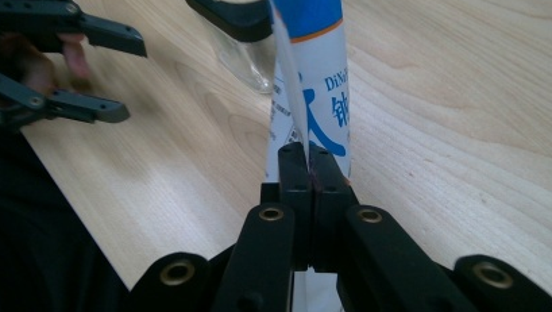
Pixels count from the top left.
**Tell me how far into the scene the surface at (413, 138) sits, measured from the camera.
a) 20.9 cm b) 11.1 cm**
a) 20.9 cm

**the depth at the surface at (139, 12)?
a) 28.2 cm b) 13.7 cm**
a) 28.2 cm

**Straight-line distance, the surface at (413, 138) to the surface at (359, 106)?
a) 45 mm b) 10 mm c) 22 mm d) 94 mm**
a) 45 mm

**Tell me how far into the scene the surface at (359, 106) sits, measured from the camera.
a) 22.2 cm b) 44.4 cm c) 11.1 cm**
a) 22.2 cm

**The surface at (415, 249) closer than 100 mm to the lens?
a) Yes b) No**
a) Yes

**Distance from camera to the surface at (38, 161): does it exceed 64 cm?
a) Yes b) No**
b) No

